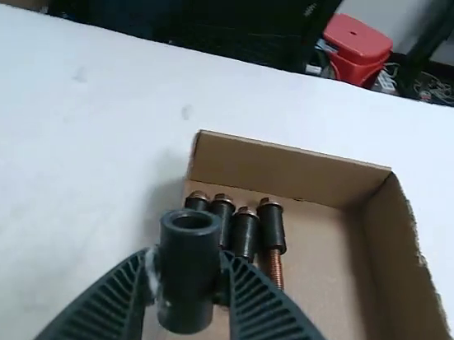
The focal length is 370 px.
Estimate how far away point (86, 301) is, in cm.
10.1
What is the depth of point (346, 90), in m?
0.456
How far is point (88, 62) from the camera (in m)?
0.403
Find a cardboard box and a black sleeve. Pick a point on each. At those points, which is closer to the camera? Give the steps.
Cardboard box: at (380, 193), depth ≈ 29.9 cm
Black sleeve: at (188, 285), depth ≈ 12.0 cm
Compare the depths: 12.0 < 29.9
Closer: black sleeve
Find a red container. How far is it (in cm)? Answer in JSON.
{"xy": [357, 46], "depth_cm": 132.0}
